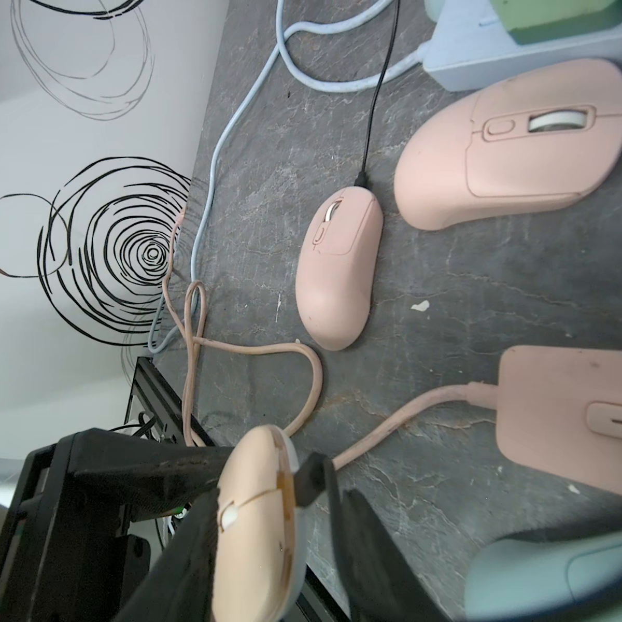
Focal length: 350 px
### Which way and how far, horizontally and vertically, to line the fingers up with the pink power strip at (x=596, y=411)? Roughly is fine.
The move is 108mm to the right and 5mm up.

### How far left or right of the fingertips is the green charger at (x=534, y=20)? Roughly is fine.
Around 101mm to the right.

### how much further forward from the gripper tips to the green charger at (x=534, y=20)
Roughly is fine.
112mm from the fingertips.

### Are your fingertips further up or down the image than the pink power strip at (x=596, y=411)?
The fingertips are further down in the image.

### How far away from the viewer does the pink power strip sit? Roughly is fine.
I'd estimate 119mm.

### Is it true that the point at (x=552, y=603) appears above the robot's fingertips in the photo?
No.

